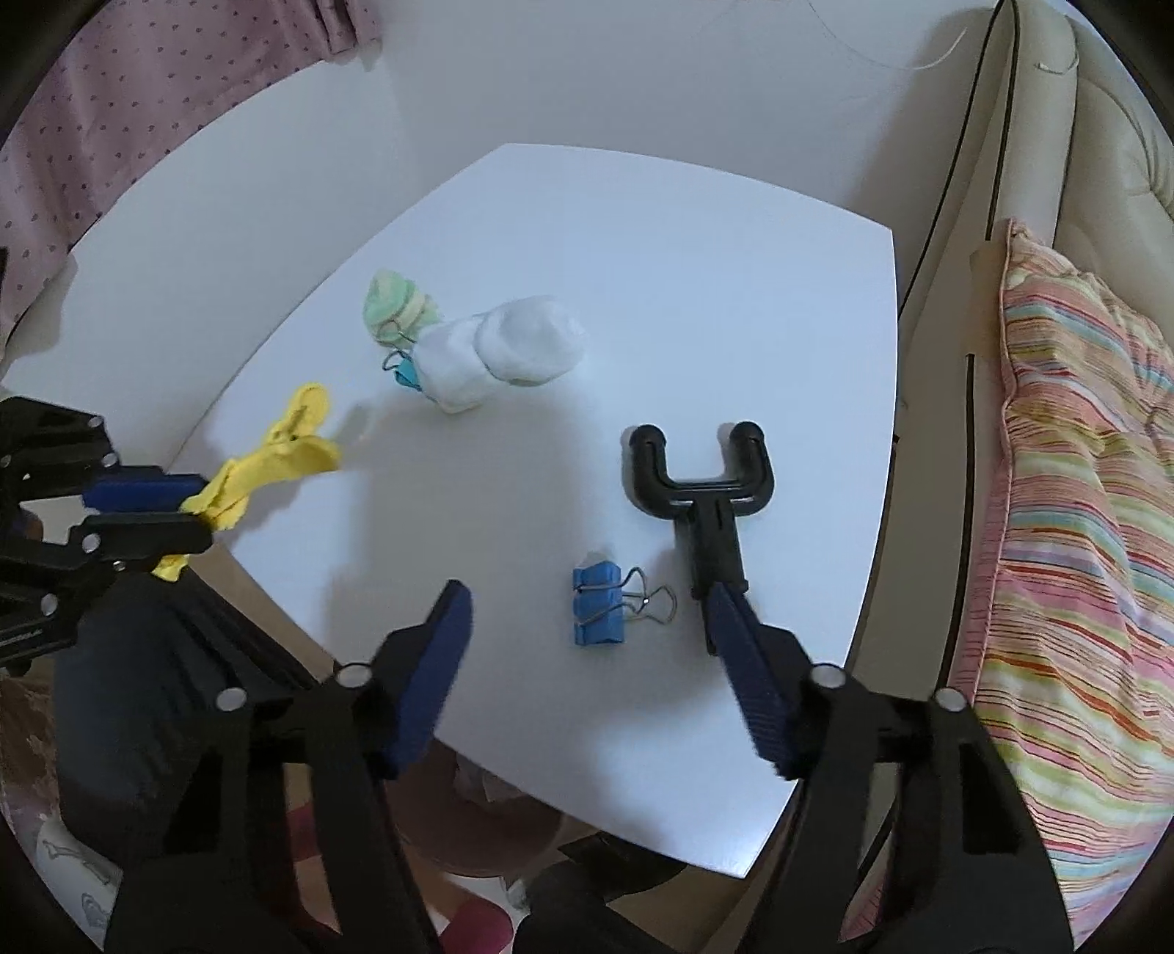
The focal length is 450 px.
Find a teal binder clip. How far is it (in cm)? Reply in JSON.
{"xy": [408, 375], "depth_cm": 18.9}
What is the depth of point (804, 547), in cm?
14.8
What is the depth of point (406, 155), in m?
0.98
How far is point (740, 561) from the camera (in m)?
0.14
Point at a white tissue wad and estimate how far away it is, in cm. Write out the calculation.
Pixel: (507, 353)
Edges: (484, 364), (573, 319)
Size in pixels = √((573 − 484)² + (364 − 319)²) = 100 px
Physical size ≈ 3.8 cm
Depth = focal length × physical size ÷ size in pixels = 450 × 3.8 ÷ 100 = 17.1 cm
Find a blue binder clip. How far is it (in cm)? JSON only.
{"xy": [599, 613], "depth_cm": 13.5}
